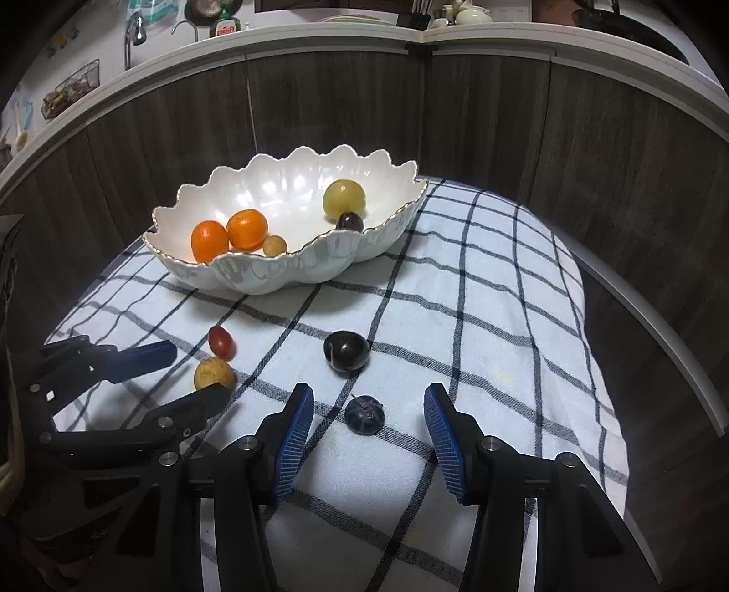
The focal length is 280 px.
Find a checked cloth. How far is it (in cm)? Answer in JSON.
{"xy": [474, 303], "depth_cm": 20.8}
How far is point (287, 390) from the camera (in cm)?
16.1
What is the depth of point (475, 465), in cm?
6.9
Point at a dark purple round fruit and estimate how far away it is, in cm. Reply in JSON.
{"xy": [345, 348], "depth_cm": 15.7}
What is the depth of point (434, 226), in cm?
29.6
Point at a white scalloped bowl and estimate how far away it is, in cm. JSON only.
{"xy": [287, 188], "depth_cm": 34.2}
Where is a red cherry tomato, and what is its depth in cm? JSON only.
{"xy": [221, 344], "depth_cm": 17.1}
